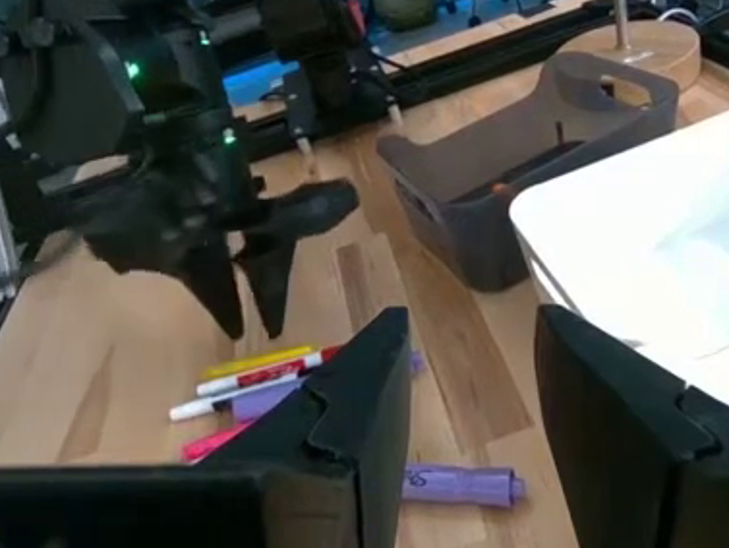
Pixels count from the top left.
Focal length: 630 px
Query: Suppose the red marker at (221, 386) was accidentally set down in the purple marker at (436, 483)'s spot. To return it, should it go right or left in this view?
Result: left
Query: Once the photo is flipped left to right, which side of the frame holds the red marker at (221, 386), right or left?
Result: right
